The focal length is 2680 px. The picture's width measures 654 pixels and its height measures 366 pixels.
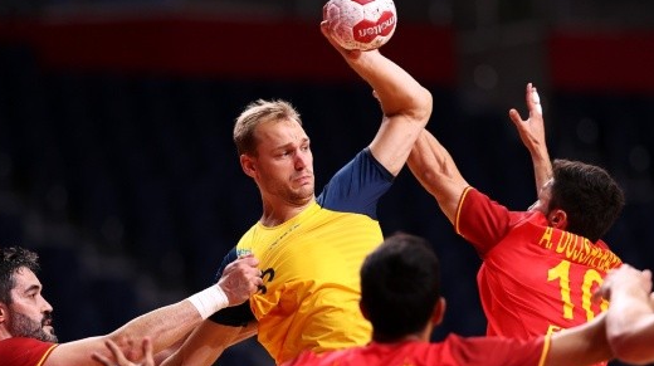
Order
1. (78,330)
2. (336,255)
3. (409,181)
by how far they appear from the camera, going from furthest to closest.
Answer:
(409,181) → (78,330) → (336,255)

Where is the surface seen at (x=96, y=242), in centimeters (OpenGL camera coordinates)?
(-242, -62, -2810)

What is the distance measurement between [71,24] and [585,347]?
2266 centimetres

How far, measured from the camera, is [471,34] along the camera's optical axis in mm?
34446

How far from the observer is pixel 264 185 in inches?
462

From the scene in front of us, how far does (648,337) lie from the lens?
27.0 ft

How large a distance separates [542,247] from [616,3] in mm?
22703

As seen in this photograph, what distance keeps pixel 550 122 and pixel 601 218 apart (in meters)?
21.3

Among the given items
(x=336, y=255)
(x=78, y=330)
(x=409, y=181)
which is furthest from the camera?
(x=409, y=181)

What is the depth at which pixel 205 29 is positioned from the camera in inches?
1212

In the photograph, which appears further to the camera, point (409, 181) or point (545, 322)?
point (409, 181)

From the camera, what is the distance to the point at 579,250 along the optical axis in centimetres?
1185

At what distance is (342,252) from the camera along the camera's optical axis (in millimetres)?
11086

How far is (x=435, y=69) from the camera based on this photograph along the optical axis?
32975mm

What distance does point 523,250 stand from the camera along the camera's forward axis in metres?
11.8

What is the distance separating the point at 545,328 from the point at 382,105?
1.19 meters

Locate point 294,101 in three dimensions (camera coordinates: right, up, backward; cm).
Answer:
(-37, 94, -3092)

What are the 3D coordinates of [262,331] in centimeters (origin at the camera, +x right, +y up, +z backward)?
(-28, -64, -1153)

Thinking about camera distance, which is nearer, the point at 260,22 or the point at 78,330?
the point at 78,330

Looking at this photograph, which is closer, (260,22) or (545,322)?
(545,322)

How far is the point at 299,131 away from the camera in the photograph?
11672mm

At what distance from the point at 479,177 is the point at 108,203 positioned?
4.79 meters

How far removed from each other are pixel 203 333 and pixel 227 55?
63.2ft
